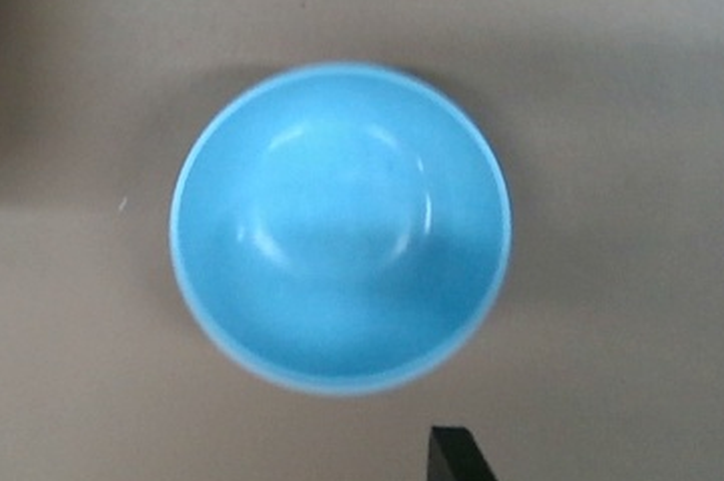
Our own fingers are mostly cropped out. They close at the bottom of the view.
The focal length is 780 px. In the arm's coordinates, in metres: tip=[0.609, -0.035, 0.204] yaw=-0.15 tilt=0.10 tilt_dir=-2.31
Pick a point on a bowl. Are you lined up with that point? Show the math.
Bowl: at (341, 219)
Where the gripper would land: (246, 247)
Offset right in the image ~ 0.043 m
Offset up in the image ~ 0.012 m
Image right, in the arm's axes = (cos(yaw), sin(yaw)) = (cos(-0.15), sin(-0.15)) = (0.989, -0.149)
Image up, in the arm's axes = (-sin(yaw), cos(yaw)) = (0.149, 0.989)
Move = offset right * image right + offset up * image up = 0.043 * (0.989, -0.149) + 0.012 * (0.149, 0.989) = (0.044, 0.005) m
Target = tip + move = (0.609, -0.035) + (0.044, 0.005) = (0.653, -0.030) m
Distance to move = sqrt(0.044**2 + 0.005**2) = 0.044 m
Lined up (within 0.02 m)? 0.044 >= 0.02, so no
